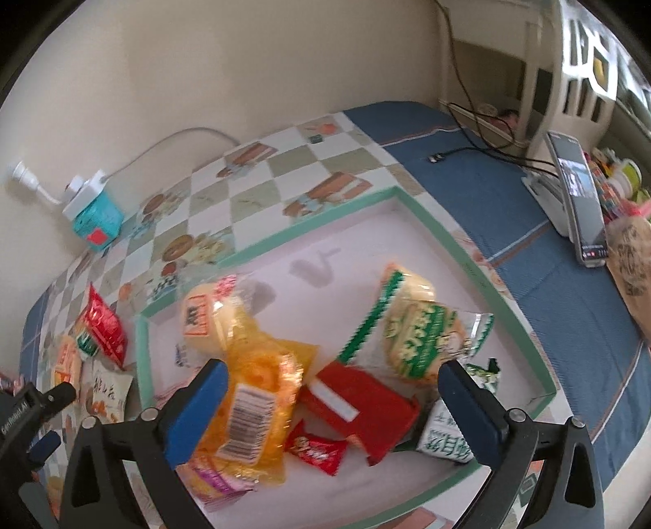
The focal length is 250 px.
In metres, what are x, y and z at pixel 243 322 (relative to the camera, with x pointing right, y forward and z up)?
(-0.054, 0.157, -0.038)

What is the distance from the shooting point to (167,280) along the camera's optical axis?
0.855ft

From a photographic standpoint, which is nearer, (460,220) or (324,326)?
(324,326)

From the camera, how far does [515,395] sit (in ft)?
0.431

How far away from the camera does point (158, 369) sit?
0.626 feet

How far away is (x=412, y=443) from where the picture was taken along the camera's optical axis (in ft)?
0.388

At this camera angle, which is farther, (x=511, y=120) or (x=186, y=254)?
(x=511, y=120)

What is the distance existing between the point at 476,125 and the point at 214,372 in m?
0.473

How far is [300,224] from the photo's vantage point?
0.226 meters

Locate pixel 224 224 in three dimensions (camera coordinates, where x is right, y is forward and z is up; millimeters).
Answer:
(-124, 292, 51)

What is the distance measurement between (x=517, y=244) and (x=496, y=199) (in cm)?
6.9

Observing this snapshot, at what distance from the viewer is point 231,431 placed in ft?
0.350

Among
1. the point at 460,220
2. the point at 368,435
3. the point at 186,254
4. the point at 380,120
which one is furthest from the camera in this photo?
the point at 380,120

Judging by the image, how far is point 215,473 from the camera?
10.7 centimetres

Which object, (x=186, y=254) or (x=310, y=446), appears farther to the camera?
(x=186, y=254)

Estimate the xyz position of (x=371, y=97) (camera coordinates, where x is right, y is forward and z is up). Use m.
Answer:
(0.091, 0.429, 0.345)

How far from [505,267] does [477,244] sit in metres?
0.036

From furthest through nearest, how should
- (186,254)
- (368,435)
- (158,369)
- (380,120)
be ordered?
(380,120) > (186,254) > (158,369) > (368,435)

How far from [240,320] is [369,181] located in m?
0.215

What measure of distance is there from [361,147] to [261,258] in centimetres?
22.4

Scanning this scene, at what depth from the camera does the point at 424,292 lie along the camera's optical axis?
0.543ft

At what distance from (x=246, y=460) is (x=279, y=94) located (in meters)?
0.497

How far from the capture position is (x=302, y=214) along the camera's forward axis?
0.896 feet
